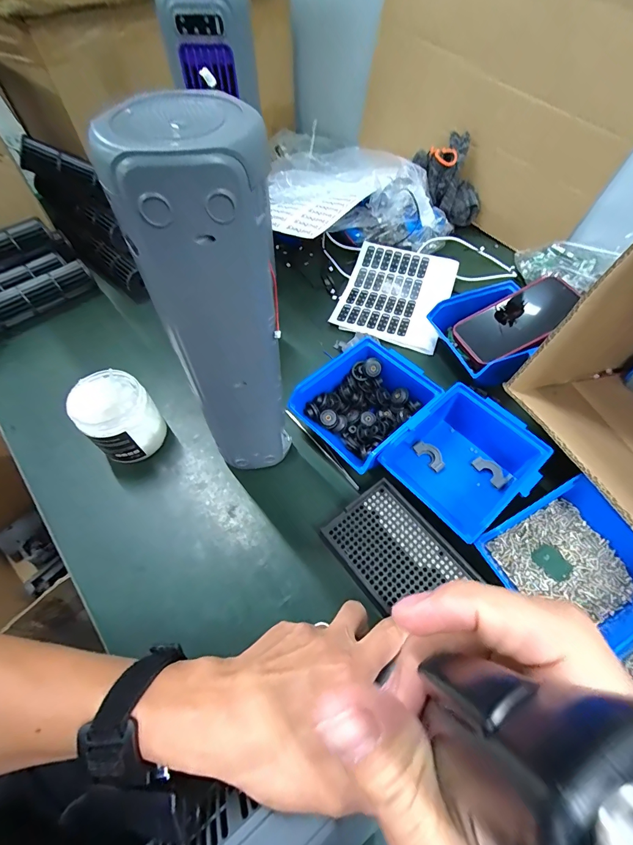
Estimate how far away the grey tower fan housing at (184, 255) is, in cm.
30.0
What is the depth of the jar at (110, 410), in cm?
40.6
